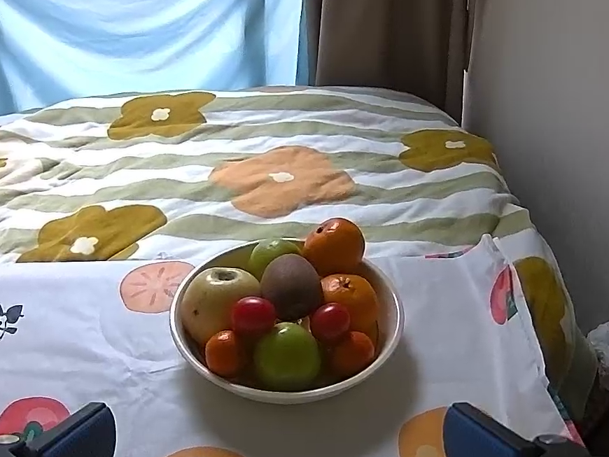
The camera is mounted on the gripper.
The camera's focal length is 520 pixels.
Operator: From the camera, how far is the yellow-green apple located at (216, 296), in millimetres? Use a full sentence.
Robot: Measured from the camera, the yellow-green apple located at (216, 296) is 417 mm away.
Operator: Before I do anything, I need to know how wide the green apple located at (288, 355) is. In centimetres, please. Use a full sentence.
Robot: The span of the green apple located at (288, 355) from edge to edge is 5.2 cm.
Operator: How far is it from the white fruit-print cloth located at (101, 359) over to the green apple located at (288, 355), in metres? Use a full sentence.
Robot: The straight-line distance between the white fruit-print cloth located at (101, 359) and the green apple located at (288, 355) is 0.177 m.
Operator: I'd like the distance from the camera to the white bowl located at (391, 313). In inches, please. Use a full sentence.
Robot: Measured from the camera, the white bowl located at (391, 313) is 17.6 in away.
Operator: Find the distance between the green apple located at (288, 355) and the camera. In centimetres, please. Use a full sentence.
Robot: From the lens, the green apple located at (288, 355) is about 38.5 cm away.
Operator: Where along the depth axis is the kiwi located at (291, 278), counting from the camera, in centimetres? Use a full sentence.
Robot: In this image, the depth of the kiwi located at (291, 278) is roughly 42.2 cm.
